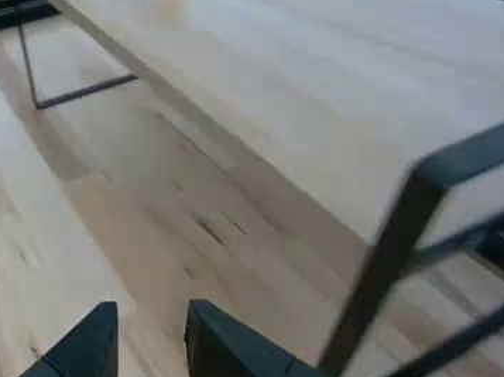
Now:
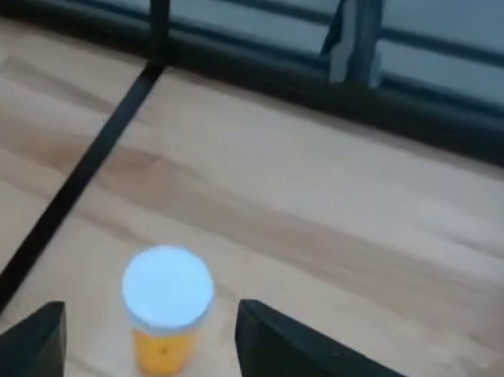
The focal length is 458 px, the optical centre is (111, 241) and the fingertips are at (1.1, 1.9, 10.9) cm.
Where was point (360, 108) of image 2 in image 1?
out of view
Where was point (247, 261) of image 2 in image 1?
out of view
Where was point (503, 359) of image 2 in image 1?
out of view
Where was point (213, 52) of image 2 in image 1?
out of view
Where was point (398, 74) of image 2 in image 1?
out of view
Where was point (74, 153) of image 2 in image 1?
[429, 338]
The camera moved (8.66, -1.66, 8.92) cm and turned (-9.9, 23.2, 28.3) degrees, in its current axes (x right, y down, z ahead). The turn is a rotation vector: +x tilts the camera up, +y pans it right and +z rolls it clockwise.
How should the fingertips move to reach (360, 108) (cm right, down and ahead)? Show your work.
Same point in image 1: out of view, so can't triangulate
Depth by eye ≈ 23.1 cm
Right of the camera ≈ 12.7 cm
Down from the camera ≈ -6.8 cm
From the fingertips = (right, down, depth) - fingertips = (12.7, -6.8, 23.1) - (1.1, 1.9, 10.9) = (11.6, -8.7, 12.2) cm
If I closed now, would that point be between the fingertips? no
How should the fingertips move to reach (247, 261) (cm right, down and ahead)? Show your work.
Same point in image 1: out of view, so can't triangulate
Depth by eye ≈ 20.2 cm
Right of the camera = (x - centre x) * depth / focal length = (247 - 111) * 20.2 / 458 = 6.0 cm
Down from the camera = (y - centre y) * depth / focal length = (261 - 241) * 20.2 / 458 = 0.9 cm
From the fingertips = (right, down, depth) - fingertips = (6.0, 0.9, 20.2) - (1.1, 1.9, 10.9) = (4.9, -1.0, 9.3) cm
If I closed now, would that point be between the fingertips? no
